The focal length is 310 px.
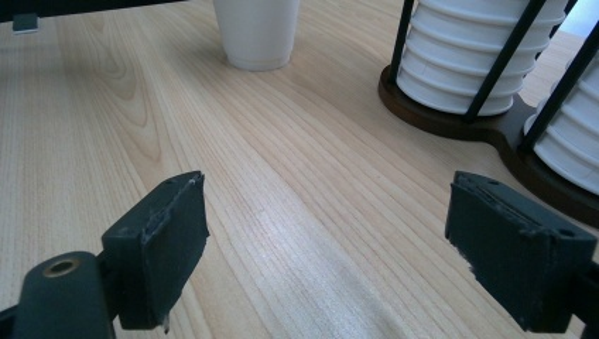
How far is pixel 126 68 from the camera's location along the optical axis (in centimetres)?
26.7

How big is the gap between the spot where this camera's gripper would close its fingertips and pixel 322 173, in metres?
0.070

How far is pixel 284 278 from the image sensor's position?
13.4cm

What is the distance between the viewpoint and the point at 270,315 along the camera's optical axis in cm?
12.2

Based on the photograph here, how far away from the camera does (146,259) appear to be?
0.061 metres

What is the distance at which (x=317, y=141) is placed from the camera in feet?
0.667

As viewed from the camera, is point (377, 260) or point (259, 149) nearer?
point (377, 260)

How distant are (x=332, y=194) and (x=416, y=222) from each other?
46mm

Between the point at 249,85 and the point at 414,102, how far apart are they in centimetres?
13.0

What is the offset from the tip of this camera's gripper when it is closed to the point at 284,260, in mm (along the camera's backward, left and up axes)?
(-27, 15, -35)

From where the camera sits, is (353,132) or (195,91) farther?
(195,91)

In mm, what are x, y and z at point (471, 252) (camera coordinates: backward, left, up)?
(-83, -47, -23)

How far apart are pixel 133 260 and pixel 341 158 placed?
0.146 meters

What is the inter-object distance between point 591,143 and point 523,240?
0.444 ft

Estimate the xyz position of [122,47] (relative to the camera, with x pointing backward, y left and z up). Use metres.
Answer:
(-0.298, 0.172, 0.119)

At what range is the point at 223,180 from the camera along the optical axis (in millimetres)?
175

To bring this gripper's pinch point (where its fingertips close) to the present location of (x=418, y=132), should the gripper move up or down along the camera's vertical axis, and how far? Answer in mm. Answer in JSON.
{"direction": "up", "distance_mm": 33}

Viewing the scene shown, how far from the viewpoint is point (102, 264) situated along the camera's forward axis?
0.061 m

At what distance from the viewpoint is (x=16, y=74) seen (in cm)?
25.2

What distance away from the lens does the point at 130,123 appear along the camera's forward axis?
0.210m

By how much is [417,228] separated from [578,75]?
0.110 m

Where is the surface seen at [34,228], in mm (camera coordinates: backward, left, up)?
(-147, 127, -29)

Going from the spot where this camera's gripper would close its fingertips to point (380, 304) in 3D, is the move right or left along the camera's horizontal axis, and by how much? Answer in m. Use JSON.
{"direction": "right", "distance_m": 0.025}

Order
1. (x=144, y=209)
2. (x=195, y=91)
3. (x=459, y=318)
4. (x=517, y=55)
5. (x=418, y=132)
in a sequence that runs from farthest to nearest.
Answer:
(x=195, y=91) > (x=418, y=132) > (x=517, y=55) > (x=459, y=318) > (x=144, y=209)

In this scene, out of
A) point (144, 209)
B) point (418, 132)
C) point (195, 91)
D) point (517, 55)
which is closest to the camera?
point (144, 209)

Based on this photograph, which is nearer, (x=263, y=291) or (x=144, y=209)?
(x=144, y=209)

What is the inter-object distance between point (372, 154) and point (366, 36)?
205mm
